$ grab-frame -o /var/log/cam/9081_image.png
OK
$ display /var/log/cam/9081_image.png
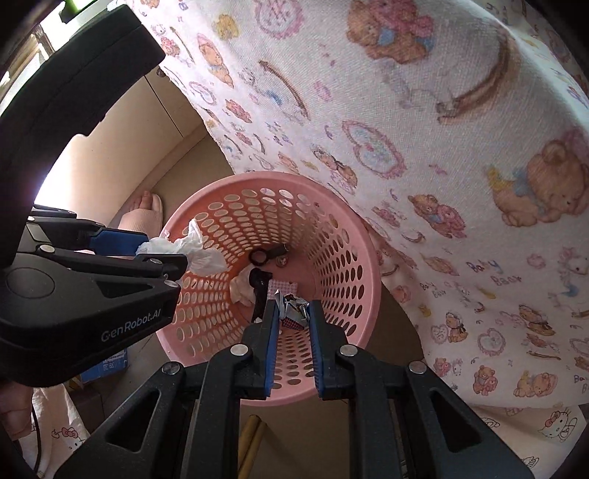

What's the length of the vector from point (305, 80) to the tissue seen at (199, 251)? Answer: Around 13 cm.
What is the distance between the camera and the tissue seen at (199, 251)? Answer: Around 15 cm.
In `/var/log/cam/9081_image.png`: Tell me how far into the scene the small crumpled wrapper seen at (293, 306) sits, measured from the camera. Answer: Around 12 cm.
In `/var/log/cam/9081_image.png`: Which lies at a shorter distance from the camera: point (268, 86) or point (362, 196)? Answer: Point (268, 86).
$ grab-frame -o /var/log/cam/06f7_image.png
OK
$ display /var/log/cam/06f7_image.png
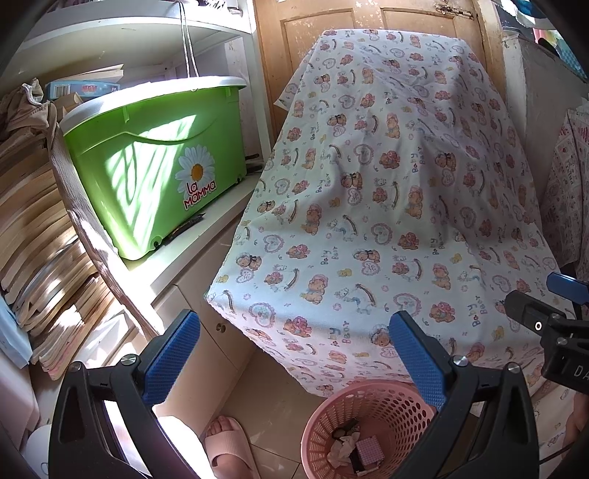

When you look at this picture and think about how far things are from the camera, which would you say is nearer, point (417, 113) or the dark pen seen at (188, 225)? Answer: Point (417, 113).
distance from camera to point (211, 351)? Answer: Around 43 cm.
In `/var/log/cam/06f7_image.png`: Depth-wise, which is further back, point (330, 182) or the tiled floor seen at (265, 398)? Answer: The tiled floor seen at (265, 398).
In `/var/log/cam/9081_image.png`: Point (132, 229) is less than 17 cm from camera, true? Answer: No.
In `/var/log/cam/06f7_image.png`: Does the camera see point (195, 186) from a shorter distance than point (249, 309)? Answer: No.
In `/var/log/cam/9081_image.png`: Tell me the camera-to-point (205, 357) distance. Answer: Around 23 cm.
